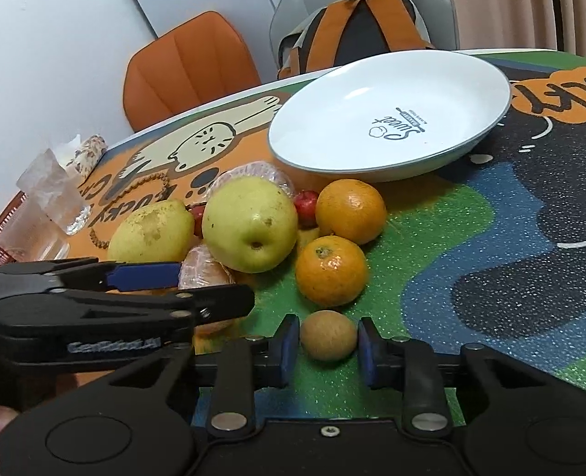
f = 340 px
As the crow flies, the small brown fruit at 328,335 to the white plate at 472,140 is 14.2 centimetres.
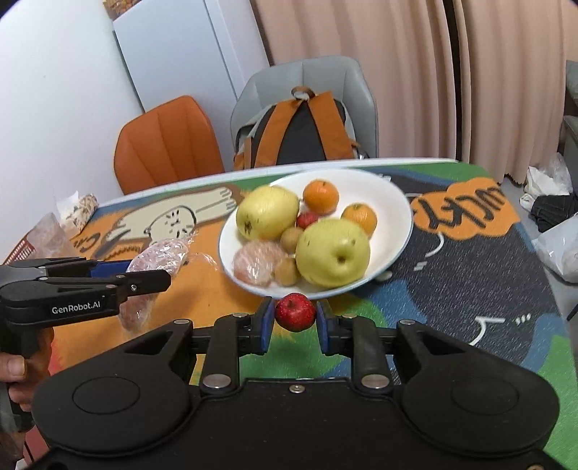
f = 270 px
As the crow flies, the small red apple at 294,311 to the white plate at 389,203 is 20.3 centimetres.
